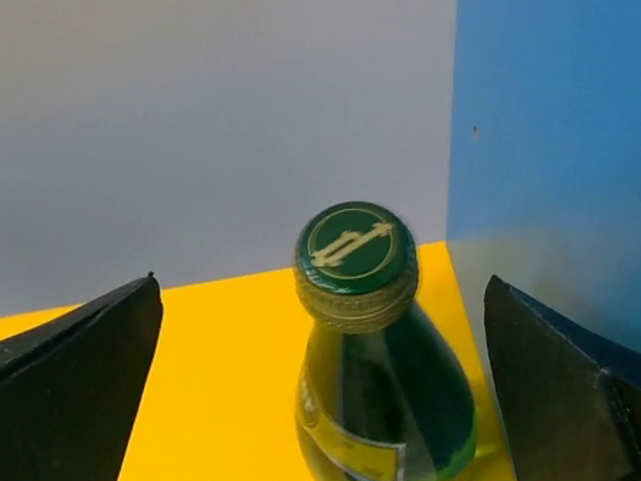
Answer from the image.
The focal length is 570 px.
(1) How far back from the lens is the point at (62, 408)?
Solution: Roughly 101 mm.
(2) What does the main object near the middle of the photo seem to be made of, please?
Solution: Green glass
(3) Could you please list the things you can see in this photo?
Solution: A capped green bottle on a yellow surface, two dark gripper fingers, a pale grey wall and a blue panel.
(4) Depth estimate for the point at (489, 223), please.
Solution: Roughly 231 mm.
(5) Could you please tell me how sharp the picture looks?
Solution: Slightly soft, but clear enough
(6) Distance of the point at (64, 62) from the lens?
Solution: Roughly 358 mm.
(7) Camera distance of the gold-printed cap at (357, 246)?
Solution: Roughly 122 mm.
